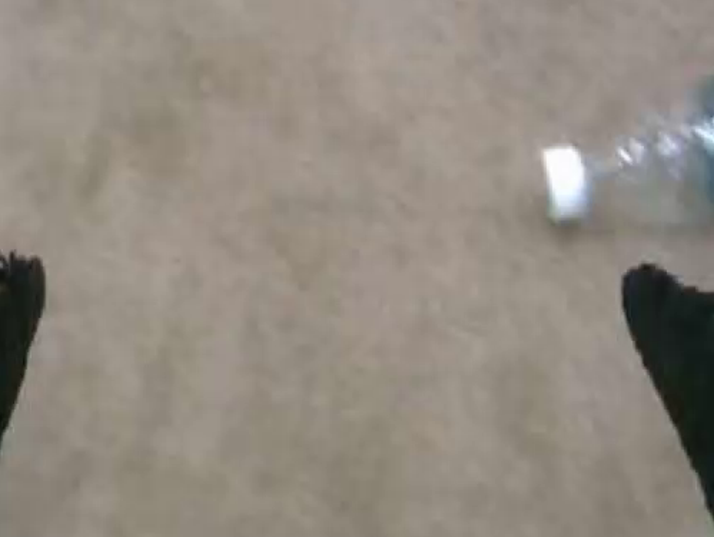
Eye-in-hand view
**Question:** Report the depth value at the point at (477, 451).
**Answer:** 36.1 centimeters

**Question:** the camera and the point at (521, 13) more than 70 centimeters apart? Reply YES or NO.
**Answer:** NO

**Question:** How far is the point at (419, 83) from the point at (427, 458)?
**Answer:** 23.0 centimeters

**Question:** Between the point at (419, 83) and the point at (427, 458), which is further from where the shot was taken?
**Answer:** the point at (419, 83)

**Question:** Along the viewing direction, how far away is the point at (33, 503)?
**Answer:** 37.2 centimeters

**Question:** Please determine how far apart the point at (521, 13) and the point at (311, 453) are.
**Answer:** 31.1 centimeters

